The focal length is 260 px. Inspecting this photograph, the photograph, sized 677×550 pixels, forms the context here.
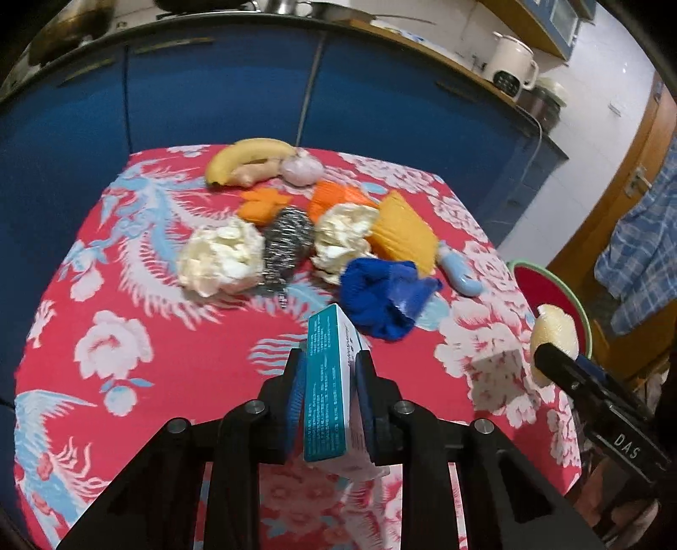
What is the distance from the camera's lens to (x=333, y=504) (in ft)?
0.39

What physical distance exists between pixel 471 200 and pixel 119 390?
109.2 cm

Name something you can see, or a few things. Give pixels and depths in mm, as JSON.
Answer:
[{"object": "orange waffle sponge", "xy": [404, 237], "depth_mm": 232}, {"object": "medicine box", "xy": [329, 389], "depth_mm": 95}, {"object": "blue cloth", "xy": [381, 296], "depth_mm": 187}, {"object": "steel scourer", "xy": [288, 241], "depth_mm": 197}, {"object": "banana", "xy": [248, 159], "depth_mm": 301}, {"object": "tablecloth", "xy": [169, 360], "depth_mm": 148}]

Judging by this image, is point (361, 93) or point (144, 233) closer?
point (144, 233)

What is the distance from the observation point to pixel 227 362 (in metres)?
0.16

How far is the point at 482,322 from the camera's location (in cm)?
24.1

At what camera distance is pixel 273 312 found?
0.19 m

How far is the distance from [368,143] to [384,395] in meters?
0.64

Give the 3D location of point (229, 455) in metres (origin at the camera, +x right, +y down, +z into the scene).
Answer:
(-0.026, 0.041, 0.051)

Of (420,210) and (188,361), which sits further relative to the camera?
(420,210)

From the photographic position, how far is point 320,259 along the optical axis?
7.66 inches

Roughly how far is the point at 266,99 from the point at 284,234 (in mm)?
411

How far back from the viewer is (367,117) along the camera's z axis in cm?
51.2

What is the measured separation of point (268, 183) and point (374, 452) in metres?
0.32

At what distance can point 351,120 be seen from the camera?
20.06 inches

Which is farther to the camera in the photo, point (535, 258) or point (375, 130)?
point (535, 258)

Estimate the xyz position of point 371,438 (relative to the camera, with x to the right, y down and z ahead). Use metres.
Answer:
(0.011, 0.043, 0.065)

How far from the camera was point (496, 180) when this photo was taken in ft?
2.68
